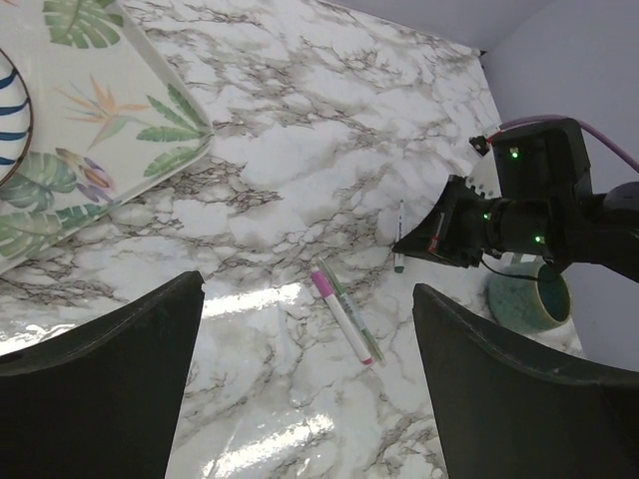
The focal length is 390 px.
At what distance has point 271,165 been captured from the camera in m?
0.470

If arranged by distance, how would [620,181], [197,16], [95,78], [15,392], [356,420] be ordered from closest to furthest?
1. [15,392]
2. [95,78]
3. [356,420]
4. [197,16]
5. [620,181]

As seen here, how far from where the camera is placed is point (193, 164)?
0.417 meters

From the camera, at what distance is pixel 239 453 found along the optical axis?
0.358m

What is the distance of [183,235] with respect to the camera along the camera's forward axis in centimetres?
38.9

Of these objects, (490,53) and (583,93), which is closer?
(583,93)

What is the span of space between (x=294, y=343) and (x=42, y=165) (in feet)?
0.942

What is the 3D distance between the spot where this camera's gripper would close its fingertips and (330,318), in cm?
31.0

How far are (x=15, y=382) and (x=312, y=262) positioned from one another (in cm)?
40.0

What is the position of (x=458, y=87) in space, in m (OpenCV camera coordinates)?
(0.264, -0.304, 0.752)

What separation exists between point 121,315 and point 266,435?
0.313 m

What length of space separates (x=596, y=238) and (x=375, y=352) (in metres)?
0.258

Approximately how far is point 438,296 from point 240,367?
0.991 feet

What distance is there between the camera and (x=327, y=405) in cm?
41.8

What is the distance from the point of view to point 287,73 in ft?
1.724

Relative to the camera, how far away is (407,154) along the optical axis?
0.610m

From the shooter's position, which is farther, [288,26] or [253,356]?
[288,26]

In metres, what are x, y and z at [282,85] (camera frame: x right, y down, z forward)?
(-0.053, -0.210, 0.515)

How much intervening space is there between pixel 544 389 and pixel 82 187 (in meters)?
0.387

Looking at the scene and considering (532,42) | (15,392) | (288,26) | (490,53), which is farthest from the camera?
(490,53)

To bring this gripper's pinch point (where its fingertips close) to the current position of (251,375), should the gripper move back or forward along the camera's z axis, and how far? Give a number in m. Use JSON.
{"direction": "forward", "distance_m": 0.235}

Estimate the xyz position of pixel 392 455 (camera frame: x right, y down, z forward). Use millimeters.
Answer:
(81, 241, 443)

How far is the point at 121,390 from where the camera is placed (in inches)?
3.59

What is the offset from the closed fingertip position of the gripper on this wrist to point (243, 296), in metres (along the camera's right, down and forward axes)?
(-0.075, 0.035, 0.254)

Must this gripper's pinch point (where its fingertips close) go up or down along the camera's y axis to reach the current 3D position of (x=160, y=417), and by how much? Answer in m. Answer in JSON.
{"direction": "down", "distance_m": 0.031}

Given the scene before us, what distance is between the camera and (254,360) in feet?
1.281

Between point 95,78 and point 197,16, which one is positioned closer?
point 95,78
